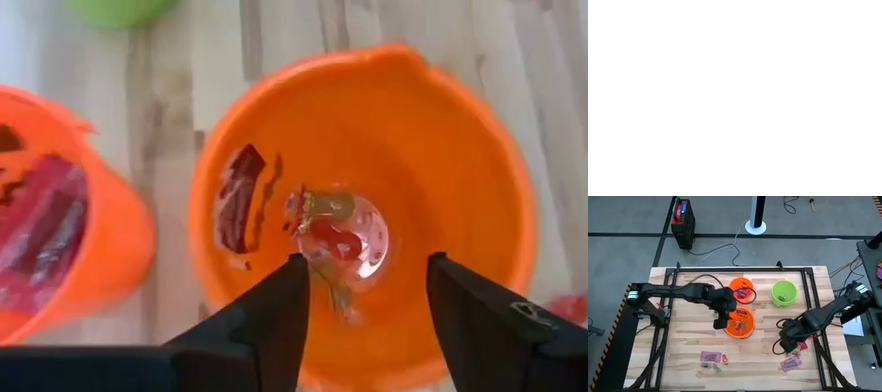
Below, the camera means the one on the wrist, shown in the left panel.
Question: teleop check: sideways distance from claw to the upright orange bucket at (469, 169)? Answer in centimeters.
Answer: right 6.6

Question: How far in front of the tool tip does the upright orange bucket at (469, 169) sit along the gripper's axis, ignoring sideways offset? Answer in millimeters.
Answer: 109

